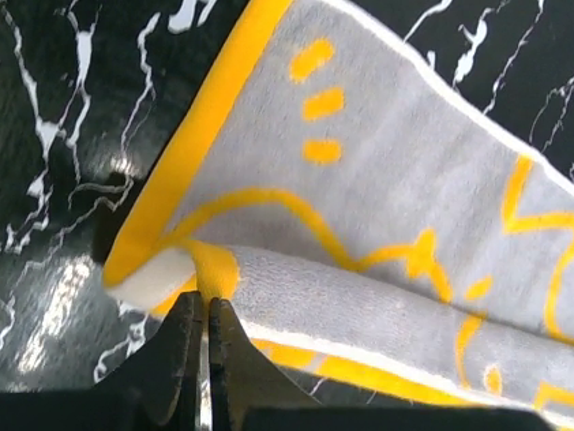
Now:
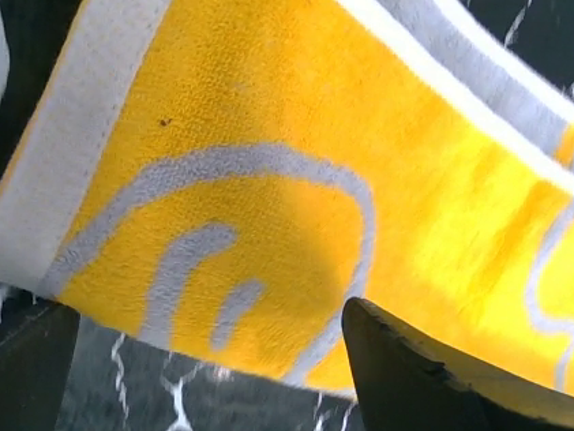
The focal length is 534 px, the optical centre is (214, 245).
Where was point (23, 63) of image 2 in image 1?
out of view
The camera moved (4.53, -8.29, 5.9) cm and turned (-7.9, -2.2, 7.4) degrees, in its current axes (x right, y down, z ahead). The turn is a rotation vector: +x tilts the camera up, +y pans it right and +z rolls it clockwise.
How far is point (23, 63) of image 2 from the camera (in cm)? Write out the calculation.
Match in image 1: out of view, so can't triangulate
Depth by eye ~ 12.6 cm
